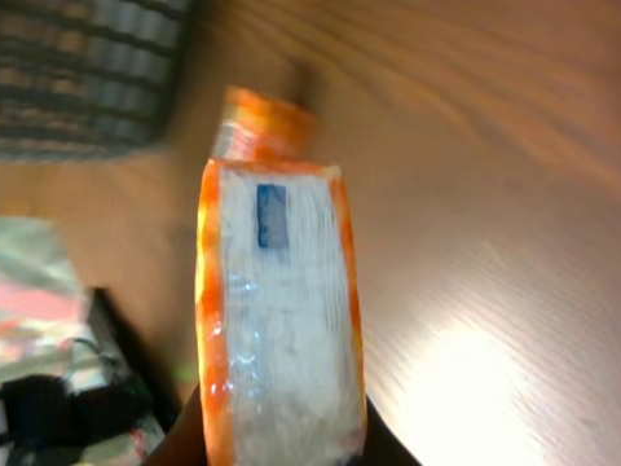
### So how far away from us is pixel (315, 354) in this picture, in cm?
6.1 centimetres

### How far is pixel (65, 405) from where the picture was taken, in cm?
40.4 centimetres

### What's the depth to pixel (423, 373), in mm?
268 millimetres

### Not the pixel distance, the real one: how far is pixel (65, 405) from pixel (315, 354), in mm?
454 millimetres

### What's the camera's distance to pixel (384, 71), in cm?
28.6 centimetres

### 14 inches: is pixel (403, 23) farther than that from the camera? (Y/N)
N

